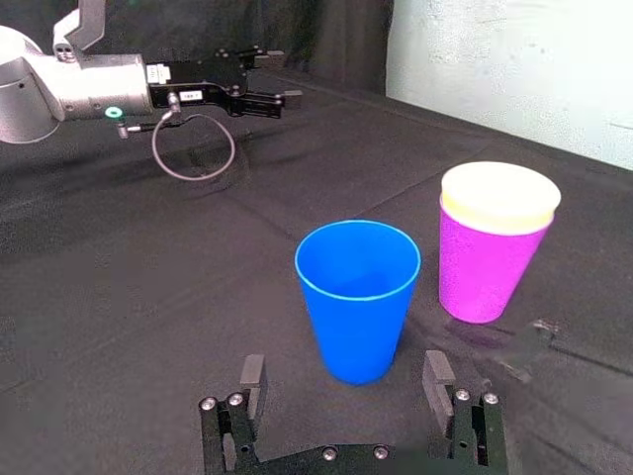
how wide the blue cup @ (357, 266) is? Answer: 57 millimeters wide.
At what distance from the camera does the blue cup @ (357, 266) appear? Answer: Close to 238 millimeters.
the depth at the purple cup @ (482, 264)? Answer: Approximately 224 millimeters.
